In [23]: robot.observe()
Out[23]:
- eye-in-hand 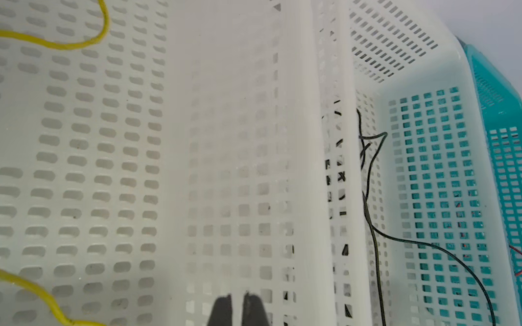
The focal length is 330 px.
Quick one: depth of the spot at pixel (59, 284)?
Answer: Its depth is about 17.7 cm.
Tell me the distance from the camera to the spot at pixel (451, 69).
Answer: 40.8 cm.
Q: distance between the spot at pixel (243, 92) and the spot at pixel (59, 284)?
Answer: Best guess: 14.4 cm.
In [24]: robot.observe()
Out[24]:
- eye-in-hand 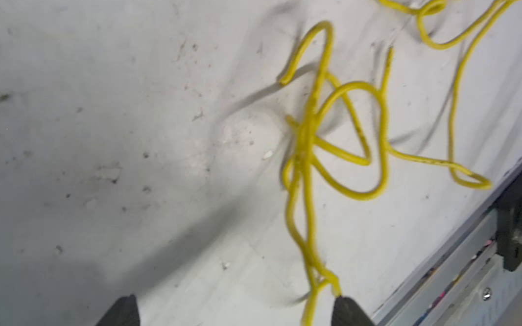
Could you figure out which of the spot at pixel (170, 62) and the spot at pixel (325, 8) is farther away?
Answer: The spot at pixel (325, 8), it's more distant.
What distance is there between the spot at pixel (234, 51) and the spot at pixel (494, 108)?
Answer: It comes to 19.4 cm.
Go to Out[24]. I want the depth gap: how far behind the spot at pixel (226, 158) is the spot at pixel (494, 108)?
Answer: It's 10.4 cm farther away.
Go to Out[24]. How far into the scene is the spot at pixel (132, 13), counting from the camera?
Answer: About 8.7 cm from the camera.
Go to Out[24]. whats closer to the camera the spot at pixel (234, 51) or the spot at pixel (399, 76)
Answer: the spot at pixel (234, 51)
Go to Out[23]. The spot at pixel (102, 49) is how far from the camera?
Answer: Looks like 20.7 cm.
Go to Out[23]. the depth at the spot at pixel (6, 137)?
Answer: Depth: 16.7 cm.
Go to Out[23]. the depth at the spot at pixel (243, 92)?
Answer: It's 20.7 cm away.
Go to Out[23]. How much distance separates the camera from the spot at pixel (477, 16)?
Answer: Roughly 40.3 cm from the viewpoint.
